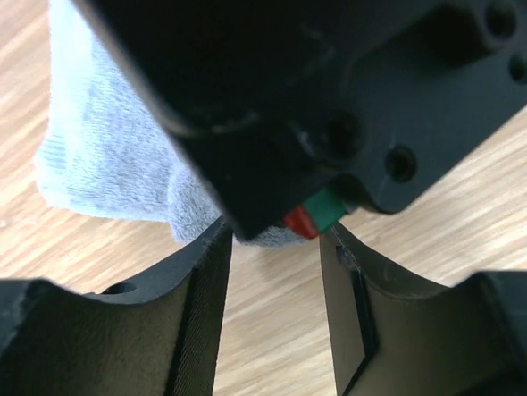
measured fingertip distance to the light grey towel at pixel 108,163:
8 centimeters
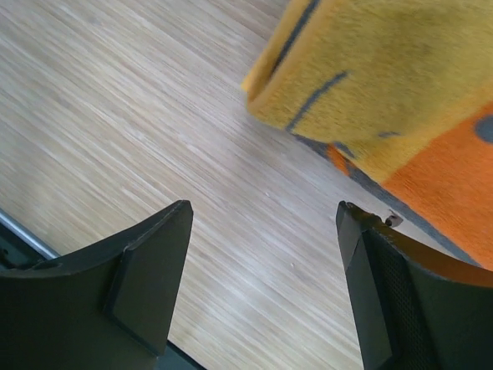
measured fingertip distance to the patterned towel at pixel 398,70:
8 centimeters
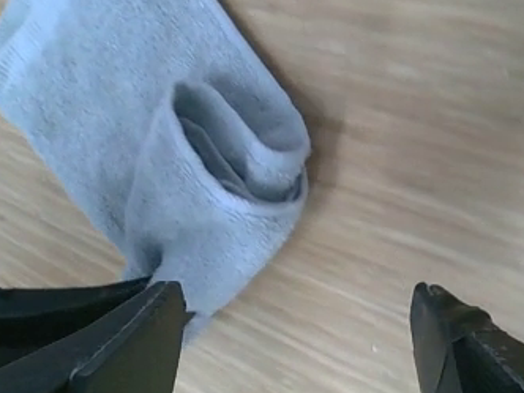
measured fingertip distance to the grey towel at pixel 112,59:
18 centimeters
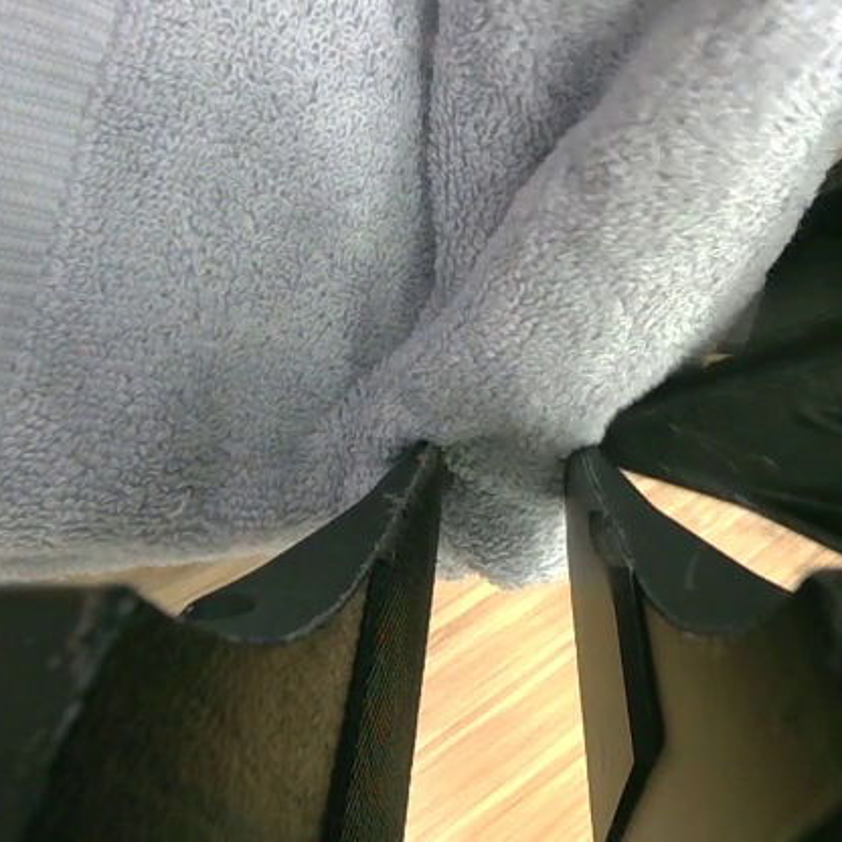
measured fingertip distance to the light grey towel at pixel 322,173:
6 centimeters
